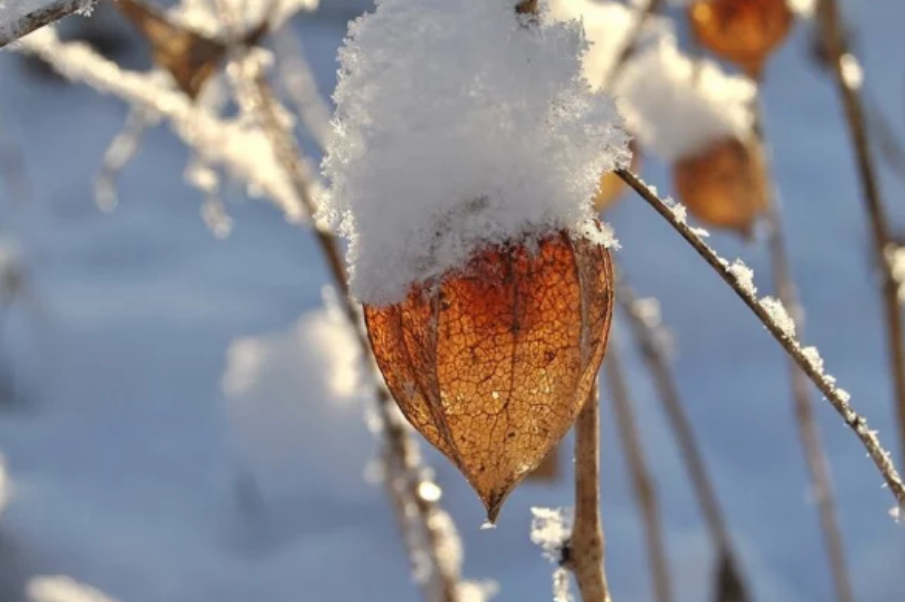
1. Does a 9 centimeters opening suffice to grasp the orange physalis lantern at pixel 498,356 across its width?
yes
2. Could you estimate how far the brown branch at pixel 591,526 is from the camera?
The depth is 30.7 centimeters.
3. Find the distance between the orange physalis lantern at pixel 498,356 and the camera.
About 29.2 centimeters.
